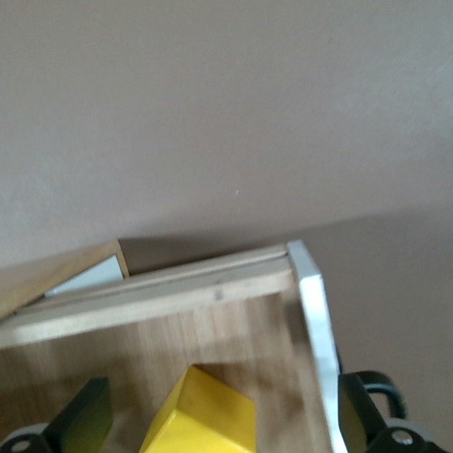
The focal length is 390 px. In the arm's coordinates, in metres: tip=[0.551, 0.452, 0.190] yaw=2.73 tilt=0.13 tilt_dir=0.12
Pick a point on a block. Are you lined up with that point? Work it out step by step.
Block: pixel (195, 433)
Going straight down, the gripper lands at: (243, 319)
Gap right in the picture ≈ -0.019 m
Gap up in the picture ≈ -0.041 m
Picture right, in the arm's axes = (cos(yaw), sin(yaw)) = (cos(2.73), sin(2.73)) = (-0.916, 0.400)
Picture up, in the arm's axes = (-sin(yaw), cos(yaw)) = (-0.400, -0.916)
Move = gap right × picture right + gap up × picture up = -0.019 × (-0.916, 0.400) + (-0.041) × (-0.400, -0.916) = (0.034, 0.030) m
New position = tip + move = (0.551, 0.452) + (0.034, 0.030) = (0.585, 0.482) m
Length of the move = √(0.034² + 0.030²) = 0.045 m
Lined up (within 0.02 m)? 0.045 ≥ 0.02, so no
